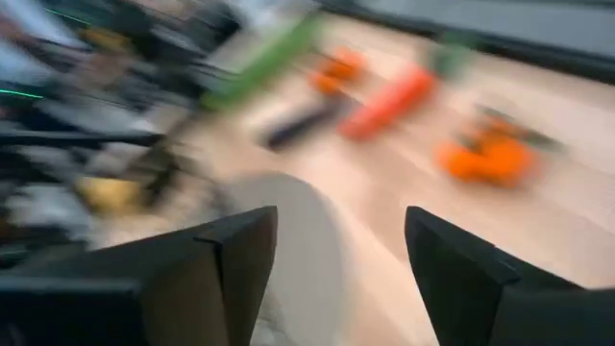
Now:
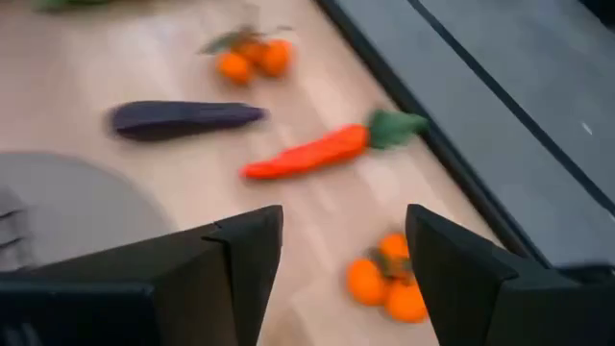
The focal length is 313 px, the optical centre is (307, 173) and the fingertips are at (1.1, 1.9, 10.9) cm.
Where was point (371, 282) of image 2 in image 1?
[461, 156]
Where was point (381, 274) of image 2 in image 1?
[468, 150]
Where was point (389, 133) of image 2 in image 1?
[455, 64]
